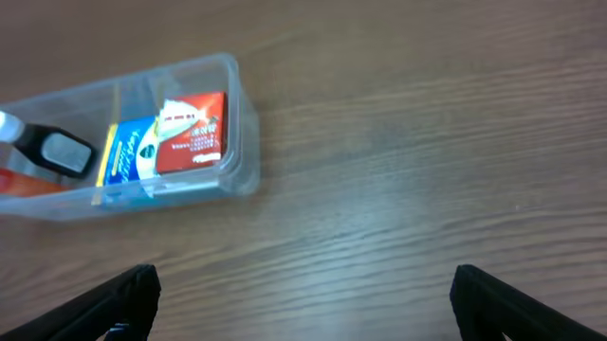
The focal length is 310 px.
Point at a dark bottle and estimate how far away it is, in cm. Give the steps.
Pixel: (58, 151)
Edges: (36, 164), (50, 127)
Span in pixels = sqrt((50 - 36)^2 + (164 - 127)^2) = 40 px
True span: about 4.9 cm
Distance from the camera = focal length * true span / span in pixels = 310 * 4.9 / 40 = 38.0 cm
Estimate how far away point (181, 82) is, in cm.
34.8
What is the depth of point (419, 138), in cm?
34.0
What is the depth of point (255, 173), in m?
0.36
